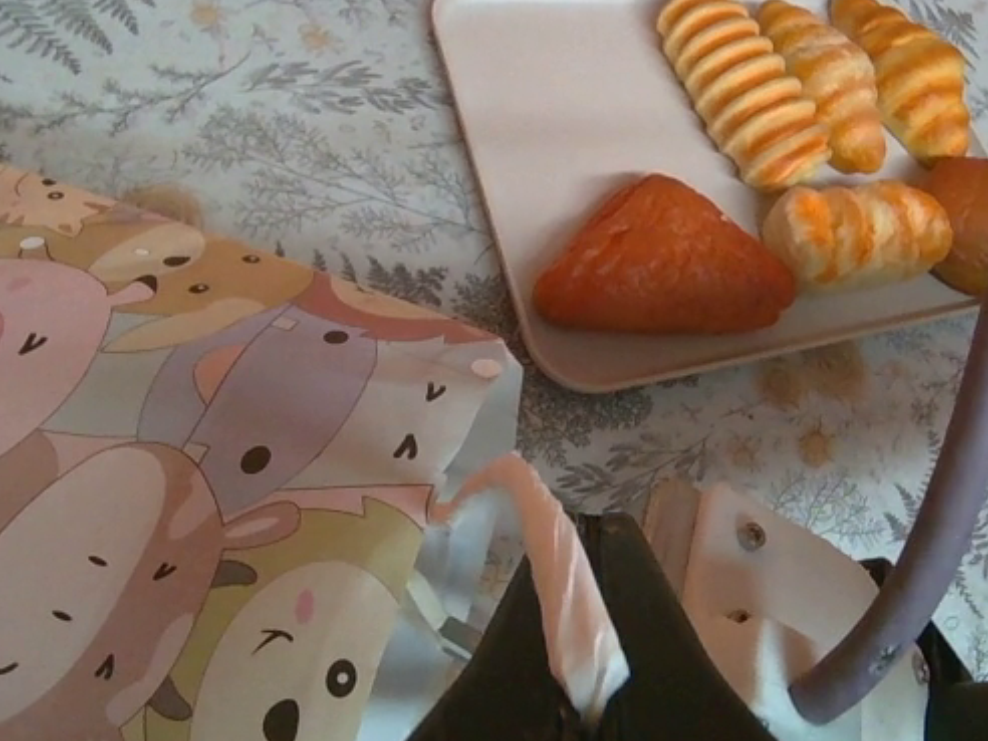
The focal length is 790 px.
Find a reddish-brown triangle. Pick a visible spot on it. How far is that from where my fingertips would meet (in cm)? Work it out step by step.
Where the fingertips would meet: pixel (585, 549), depth ≈ 9.6 cm
Reddish-brown triangle: pixel (657, 262), depth ≈ 38.8 cm
Ahead = object depth − fingertip depth = 38.8 − 9.6 = 29.2 cm
Right of the fingertips ≈ 4.1 cm
Down from the fingertips ≈ -4.1 cm
Total distance = √(ahead² + right² + down²) = √(29.2² + 4.1² + (-4.1)²) = 29.8 cm
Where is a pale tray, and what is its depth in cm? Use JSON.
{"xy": [573, 105], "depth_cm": 47.2}
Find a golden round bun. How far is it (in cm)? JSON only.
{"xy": [974, 189], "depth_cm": 48.3}
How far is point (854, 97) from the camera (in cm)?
49.8
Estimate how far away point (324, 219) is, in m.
0.390
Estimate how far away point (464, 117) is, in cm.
44.2
